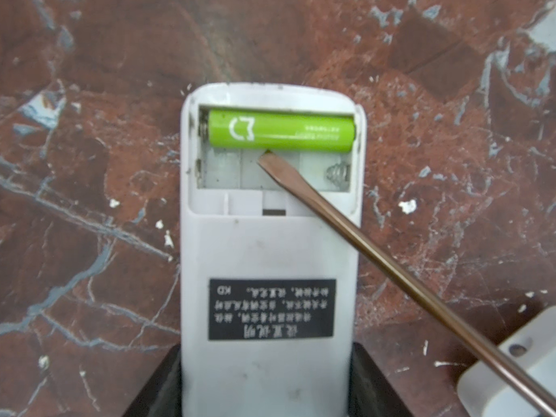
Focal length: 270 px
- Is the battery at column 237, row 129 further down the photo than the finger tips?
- No.
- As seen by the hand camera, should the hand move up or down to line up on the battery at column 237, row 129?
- Up.
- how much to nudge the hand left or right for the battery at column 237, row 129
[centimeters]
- Left by 0.7 cm.
